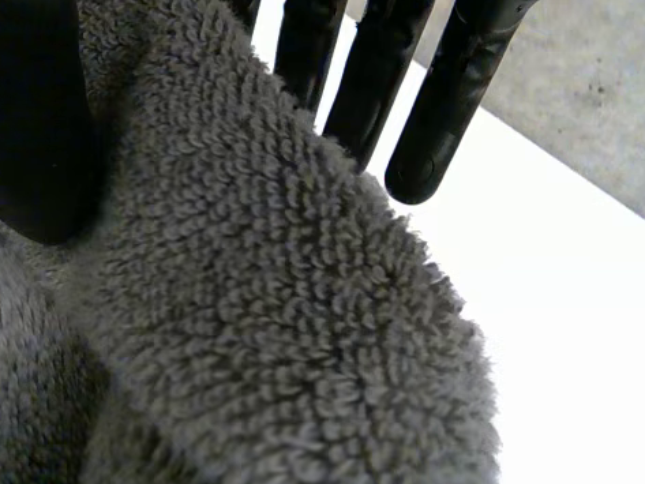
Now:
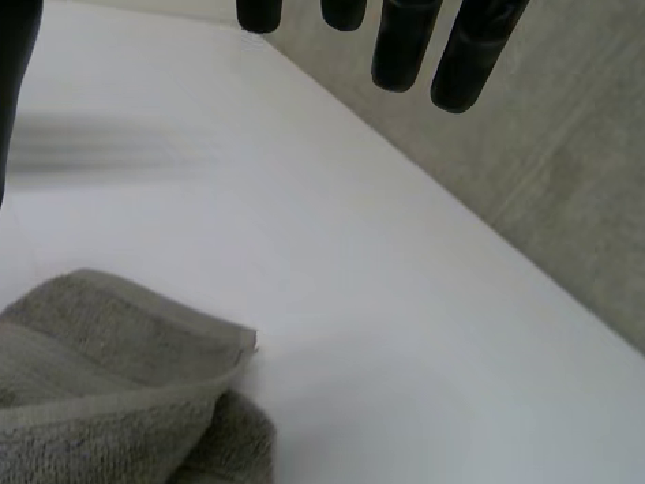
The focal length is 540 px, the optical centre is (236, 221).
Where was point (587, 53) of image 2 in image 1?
out of view
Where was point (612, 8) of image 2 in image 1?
out of view
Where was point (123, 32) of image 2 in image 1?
out of view
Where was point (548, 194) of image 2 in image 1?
[453, 3]
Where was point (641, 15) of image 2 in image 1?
out of view
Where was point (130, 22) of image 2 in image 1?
out of view
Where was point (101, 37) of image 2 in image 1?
out of view
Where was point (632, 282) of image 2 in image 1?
[532, 79]
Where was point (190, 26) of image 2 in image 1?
out of view
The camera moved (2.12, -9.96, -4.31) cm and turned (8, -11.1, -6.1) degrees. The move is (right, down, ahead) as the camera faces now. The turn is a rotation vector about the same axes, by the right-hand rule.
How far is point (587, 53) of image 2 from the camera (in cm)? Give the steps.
Same point in image 1: out of view, so can't triangulate
Estimated depth ~ 56.3 cm
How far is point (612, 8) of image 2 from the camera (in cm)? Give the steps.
Same point in image 1: out of view, so can't triangulate
Estimated depth ~ 54.0 cm
